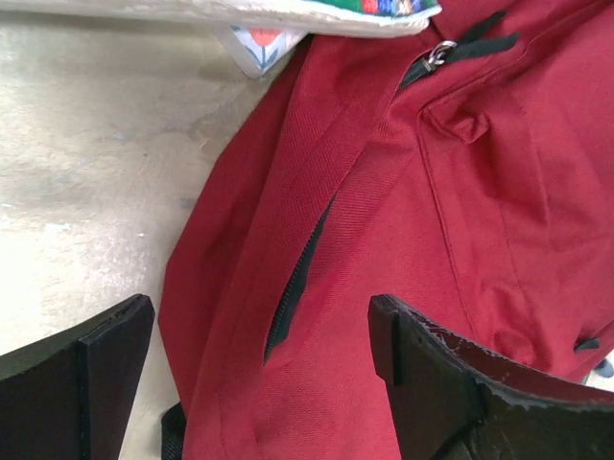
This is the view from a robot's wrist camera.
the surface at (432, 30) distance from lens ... 0.210 meters
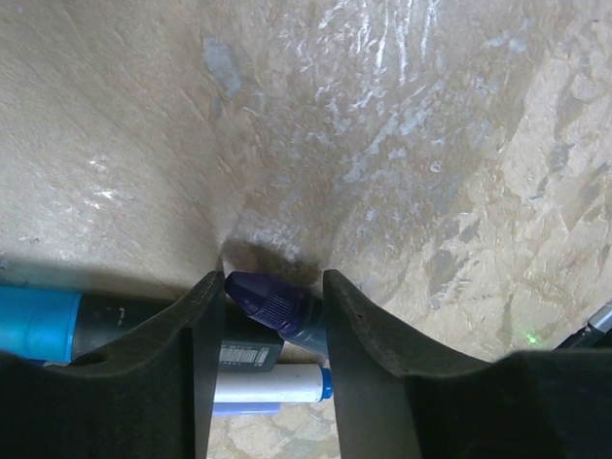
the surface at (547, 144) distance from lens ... 0.151 meters
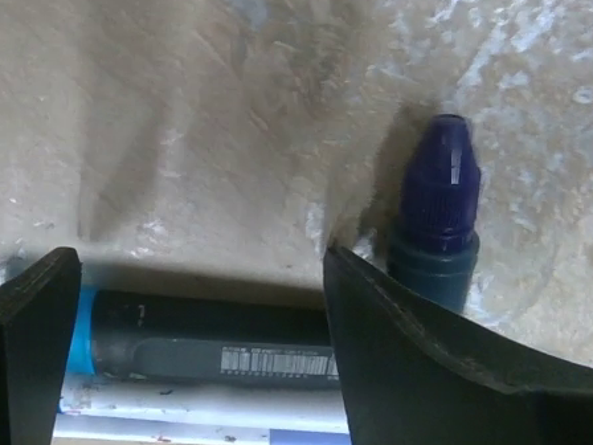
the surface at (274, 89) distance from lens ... 0.131 meters
